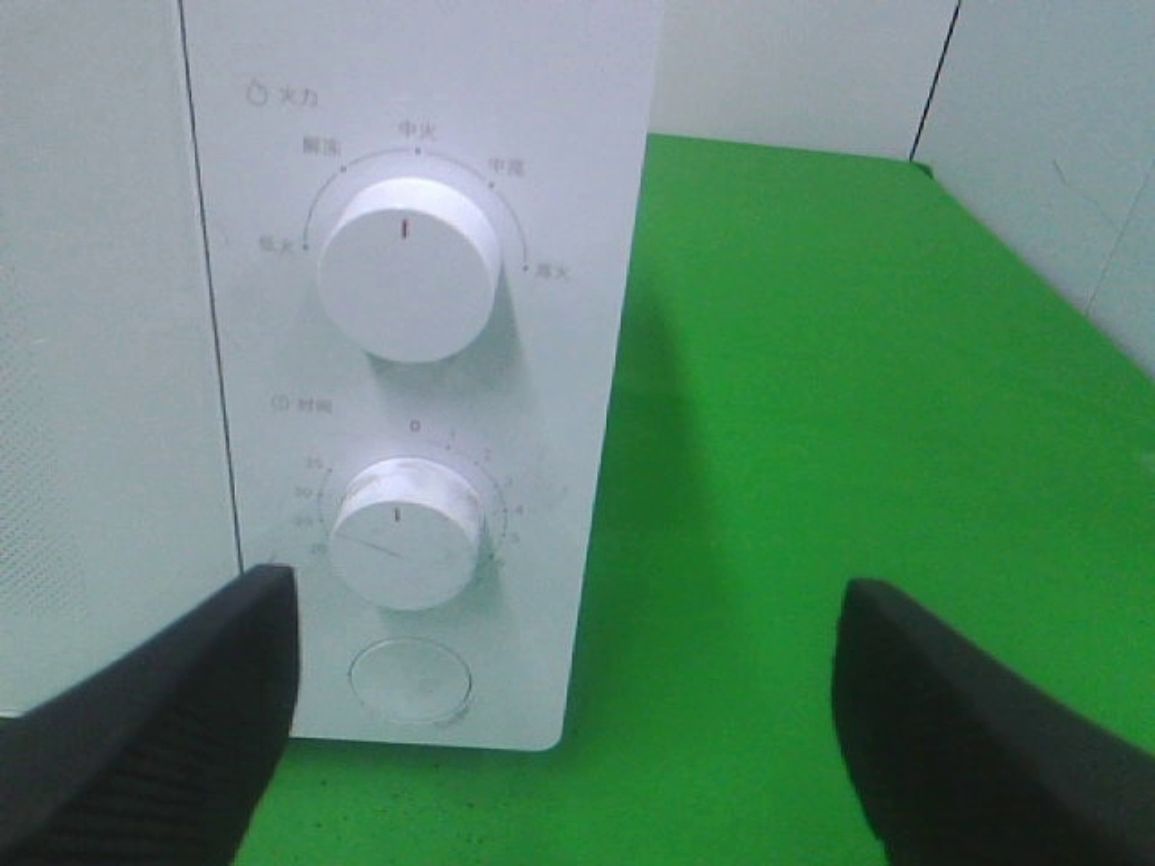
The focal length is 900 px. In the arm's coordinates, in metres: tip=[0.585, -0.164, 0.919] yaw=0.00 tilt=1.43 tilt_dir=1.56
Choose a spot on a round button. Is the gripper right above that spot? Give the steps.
Round button: at (410, 682)
Going straight down, the gripper lands: below the image
Gap right in the image ≈ -0.033 m
Gap up in the image ≈ 0.106 m
Image right, in the arm's axes = (cos(yaw), sin(yaw)) = (cos(0.00), sin(0.00)) = (1.000, 0.000)
Image up, in the arm's axes = (-sin(yaw), cos(yaw)) = (0.000, 1.000)
Move = gap right * image right + gap up * image up = -0.033 * (1.000, 0.000) + 0.106 * (0.000, 1.000) = (-0.033, 0.106) m
Goal = tip + move = (0.585, -0.164) + (-0.033, 0.106) = (0.552, -0.058) m
Distance to move = sqrt((-0.033)^2 + 0.106^2) = 0.111 m
Lined up (within 0.02 m)? 0.111 >= 0.02, so no
